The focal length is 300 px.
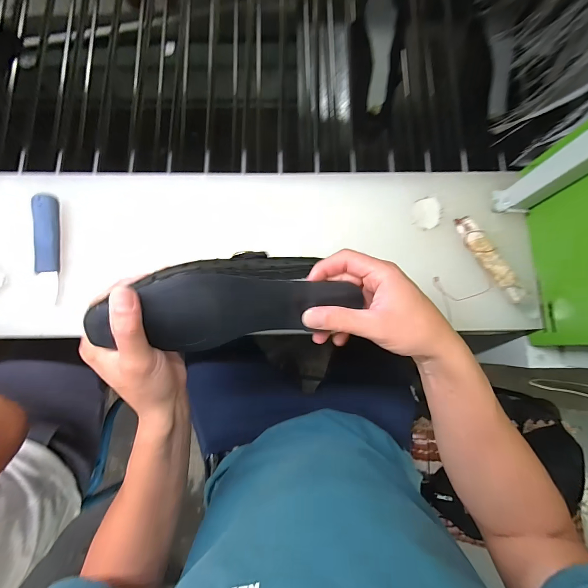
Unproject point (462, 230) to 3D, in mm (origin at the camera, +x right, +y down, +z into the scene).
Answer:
(238, -89, 419)

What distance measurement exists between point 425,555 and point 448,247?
0.353 metres

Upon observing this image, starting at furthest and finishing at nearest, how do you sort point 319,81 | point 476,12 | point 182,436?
point 319,81 > point 476,12 > point 182,436

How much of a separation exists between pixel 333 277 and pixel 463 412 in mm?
187

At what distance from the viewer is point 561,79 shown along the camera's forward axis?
383mm

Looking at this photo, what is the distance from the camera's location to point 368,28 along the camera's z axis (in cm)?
48.5

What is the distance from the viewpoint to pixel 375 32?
47.9 cm

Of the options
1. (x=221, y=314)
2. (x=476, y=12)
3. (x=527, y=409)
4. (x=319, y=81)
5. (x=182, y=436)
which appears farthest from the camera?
(x=319, y=81)

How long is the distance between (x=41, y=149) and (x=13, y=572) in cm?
65.2

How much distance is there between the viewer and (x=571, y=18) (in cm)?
36.5

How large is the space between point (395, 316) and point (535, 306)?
0.894ft

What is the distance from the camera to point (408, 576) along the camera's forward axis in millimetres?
209

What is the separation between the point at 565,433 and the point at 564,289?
30.6 cm

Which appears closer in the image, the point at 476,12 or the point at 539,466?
the point at 539,466

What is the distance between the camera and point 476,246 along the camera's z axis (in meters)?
0.415

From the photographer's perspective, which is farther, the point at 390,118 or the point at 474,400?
the point at 390,118

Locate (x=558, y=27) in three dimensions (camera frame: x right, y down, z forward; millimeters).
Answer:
(339, -342, 380)

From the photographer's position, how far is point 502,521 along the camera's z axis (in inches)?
11.65

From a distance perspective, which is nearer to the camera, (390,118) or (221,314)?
(221,314)

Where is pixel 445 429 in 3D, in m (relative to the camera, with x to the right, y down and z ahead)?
(0.164, 0.147, 0.322)

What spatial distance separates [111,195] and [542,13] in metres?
0.671

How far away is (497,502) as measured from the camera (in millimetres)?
295

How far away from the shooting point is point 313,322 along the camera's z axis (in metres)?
0.278
